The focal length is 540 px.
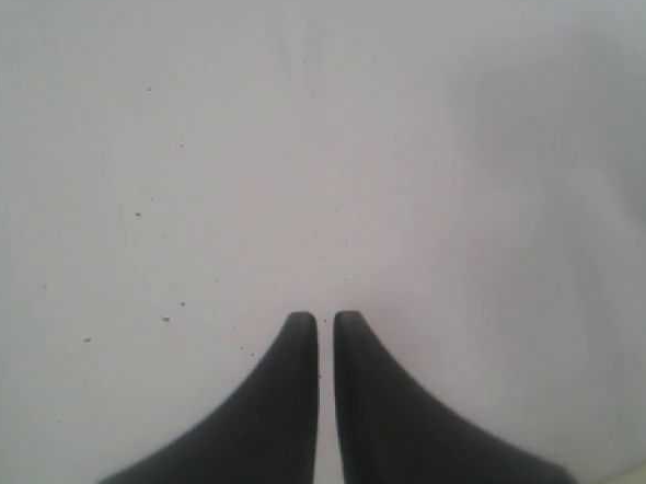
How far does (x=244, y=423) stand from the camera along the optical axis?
0.072 m

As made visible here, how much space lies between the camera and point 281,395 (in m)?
0.077

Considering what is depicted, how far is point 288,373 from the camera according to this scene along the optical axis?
0.083 metres

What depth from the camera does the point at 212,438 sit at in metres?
0.065

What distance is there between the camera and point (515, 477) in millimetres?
55

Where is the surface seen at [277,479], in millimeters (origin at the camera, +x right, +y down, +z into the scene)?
(-4, 23, 53)

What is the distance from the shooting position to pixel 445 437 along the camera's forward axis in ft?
0.217

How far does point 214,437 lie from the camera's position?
65 mm

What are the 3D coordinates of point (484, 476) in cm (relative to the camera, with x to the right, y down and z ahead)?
(1.6, 2.3, 5.5)

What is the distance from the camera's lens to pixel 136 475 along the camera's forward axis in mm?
55

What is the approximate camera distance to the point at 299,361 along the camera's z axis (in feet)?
0.287
